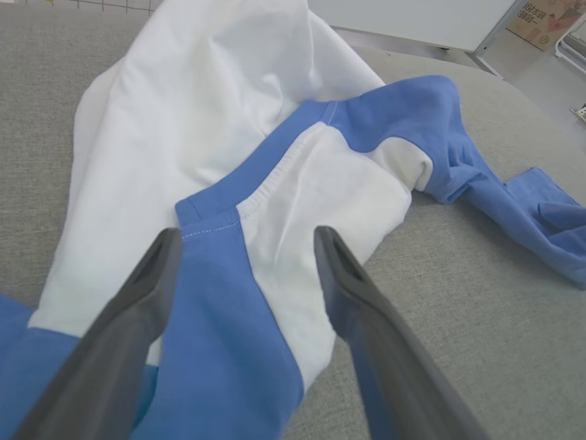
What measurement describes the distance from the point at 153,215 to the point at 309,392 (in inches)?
4.24

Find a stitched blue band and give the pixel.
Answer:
[216,283]

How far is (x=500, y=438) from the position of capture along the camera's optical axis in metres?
0.191

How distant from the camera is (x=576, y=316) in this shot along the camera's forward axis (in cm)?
27.2

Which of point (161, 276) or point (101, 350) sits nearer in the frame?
point (101, 350)

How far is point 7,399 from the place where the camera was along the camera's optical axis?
0.092m

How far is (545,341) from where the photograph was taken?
244 millimetres

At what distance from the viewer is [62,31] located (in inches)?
8.27

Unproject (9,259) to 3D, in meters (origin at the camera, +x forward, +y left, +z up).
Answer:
(0.120, 0.117, -0.017)

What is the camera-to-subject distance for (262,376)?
5.27 inches

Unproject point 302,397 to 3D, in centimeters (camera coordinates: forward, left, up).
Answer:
(14.2, -0.4, -7.3)

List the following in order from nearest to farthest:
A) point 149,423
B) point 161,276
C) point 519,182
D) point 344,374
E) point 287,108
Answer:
point 161,276, point 149,423, point 344,374, point 287,108, point 519,182

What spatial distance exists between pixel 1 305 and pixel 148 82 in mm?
120

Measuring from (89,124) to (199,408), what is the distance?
0.148 m

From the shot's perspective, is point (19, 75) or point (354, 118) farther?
point (354, 118)

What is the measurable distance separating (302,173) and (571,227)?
227mm

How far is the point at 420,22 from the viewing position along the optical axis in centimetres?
123.7

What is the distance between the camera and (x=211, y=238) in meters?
0.159
